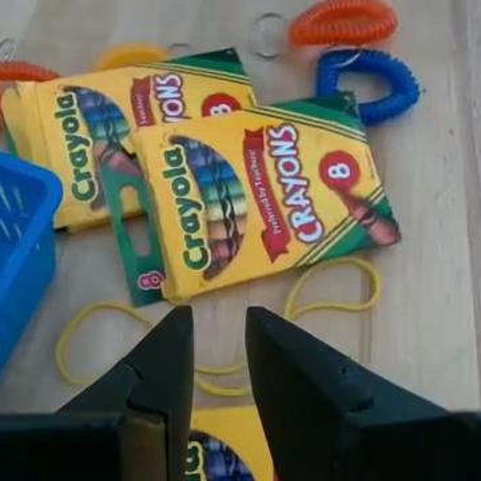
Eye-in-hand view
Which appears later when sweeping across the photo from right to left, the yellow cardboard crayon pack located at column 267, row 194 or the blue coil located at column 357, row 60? the yellow cardboard crayon pack
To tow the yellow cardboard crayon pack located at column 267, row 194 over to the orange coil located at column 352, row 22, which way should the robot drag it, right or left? right
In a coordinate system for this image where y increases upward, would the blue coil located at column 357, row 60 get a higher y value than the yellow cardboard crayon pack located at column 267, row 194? yes
